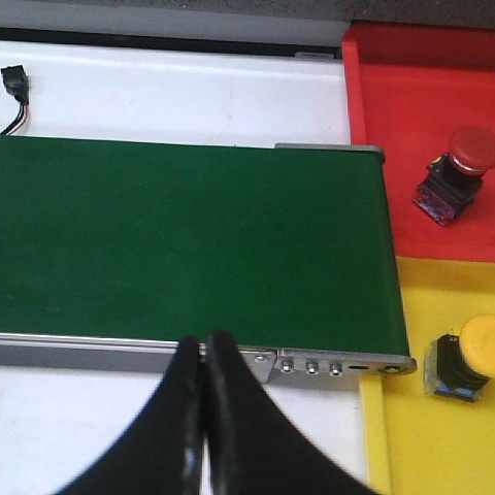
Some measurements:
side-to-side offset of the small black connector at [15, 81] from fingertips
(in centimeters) left: 18
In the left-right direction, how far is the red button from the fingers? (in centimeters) right: 18
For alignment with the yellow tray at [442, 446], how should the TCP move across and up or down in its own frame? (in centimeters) right: 15 / down: 17
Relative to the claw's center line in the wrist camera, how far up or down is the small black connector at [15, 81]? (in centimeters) up: 4
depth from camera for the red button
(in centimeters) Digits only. 35
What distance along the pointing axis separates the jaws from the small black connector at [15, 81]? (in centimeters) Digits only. 40
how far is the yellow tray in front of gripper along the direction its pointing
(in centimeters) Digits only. 16
